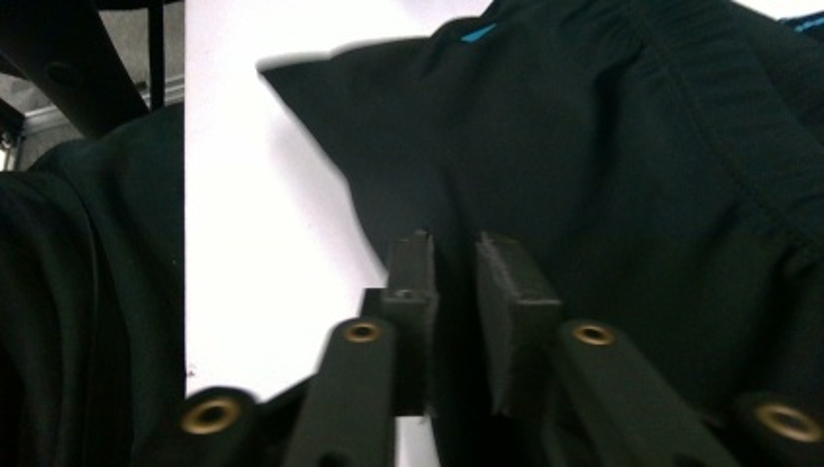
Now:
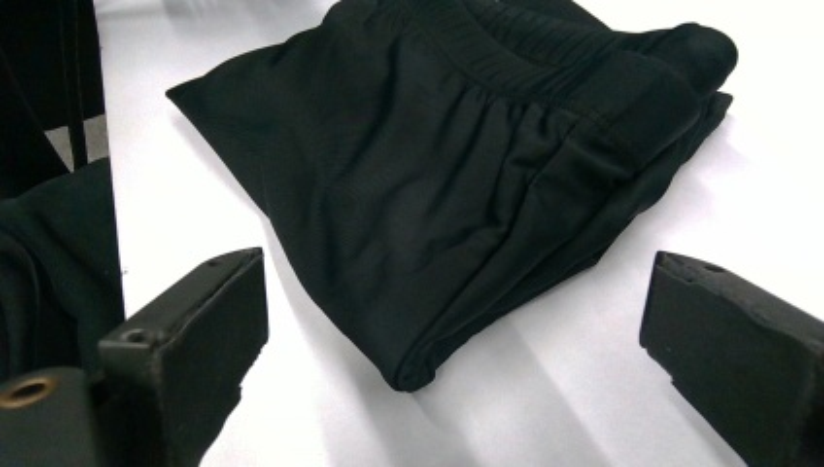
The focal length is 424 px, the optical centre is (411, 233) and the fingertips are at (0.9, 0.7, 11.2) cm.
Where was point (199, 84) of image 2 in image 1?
[311, 71]
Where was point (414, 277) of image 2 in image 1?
out of view
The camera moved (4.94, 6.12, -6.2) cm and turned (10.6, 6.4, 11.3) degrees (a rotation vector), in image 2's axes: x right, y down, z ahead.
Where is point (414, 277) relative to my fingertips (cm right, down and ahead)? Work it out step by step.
Same point in image 1: out of view, so can't triangulate
Depth ≈ 12.9 cm
Right of the camera = (x − centre x) × depth ÷ focal length = (414 − 411) × 12.9 ÷ 424 = 0.1 cm
Down from the camera = (y − centre y) × depth ÷ focal length = (277 − 233) × 12.9 ÷ 424 = 1.3 cm
Offset = (right, down, depth) − fingertips = (0.1, 1.3, 12.9) − (0.9, 0.7, 11.2) = (-0.8, 0.6, 1.7) cm
Between the fingers? maybe
